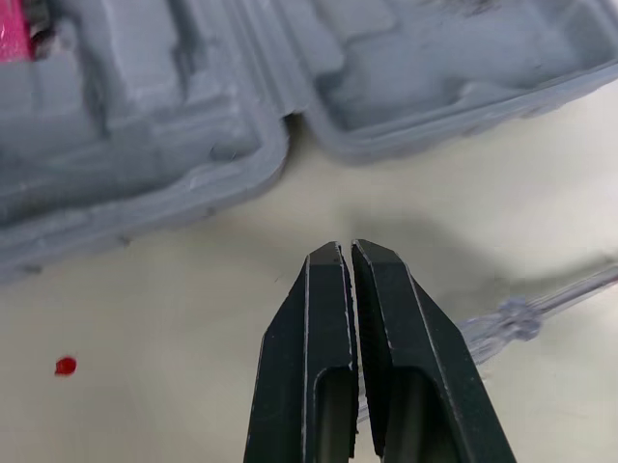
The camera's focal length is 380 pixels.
What's the depth of pixel <138, 141> in this frame, in centimetres? Tell me briefly.
11.9 centimetres or so.

Give me the range from the camera to pixel <545, 316>. Give it in centimetres. Tell me briefly.
11.3 centimetres.

Depth estimate for pixel <56, 196>, please. Give it in centimetres. Tell me briefly.
Close to 11.1 centimetres.

Which of pixel <379, 408> and pixel <315, 210> is at the front, depth-wise? Tell me briefly.
That's pixel <379, 408>.

Length of the straight line joining pixel <315, 210> and pixel <557, 79>, in centimetres? Tell me briefly.
They're about 10.5 centimetres apart.

